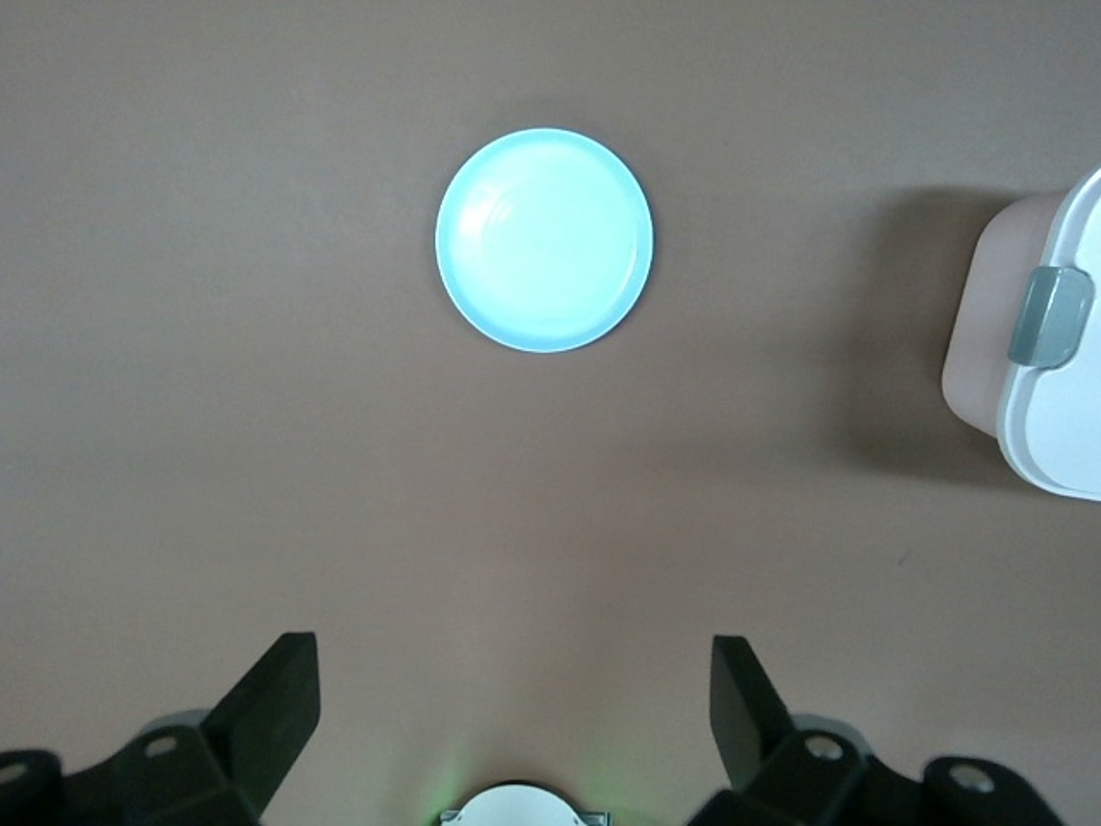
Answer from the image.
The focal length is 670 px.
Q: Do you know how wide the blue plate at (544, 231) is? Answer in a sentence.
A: I'd put it at 18.5 cm.
